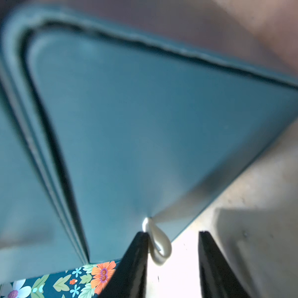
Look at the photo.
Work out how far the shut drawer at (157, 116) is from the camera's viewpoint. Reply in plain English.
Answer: Looks like 4.8 centimetres.
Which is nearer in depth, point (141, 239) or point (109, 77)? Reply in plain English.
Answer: Point (109, 77) is nearer.
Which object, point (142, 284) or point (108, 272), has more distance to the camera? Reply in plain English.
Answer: That's point (108, 272).
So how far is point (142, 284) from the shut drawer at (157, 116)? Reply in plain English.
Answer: Somewhere around 8.1 centimetres.
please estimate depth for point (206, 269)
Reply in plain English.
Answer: Close to 7.1 centimetres.
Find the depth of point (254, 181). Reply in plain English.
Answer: Approximately 7.2 centimetres.
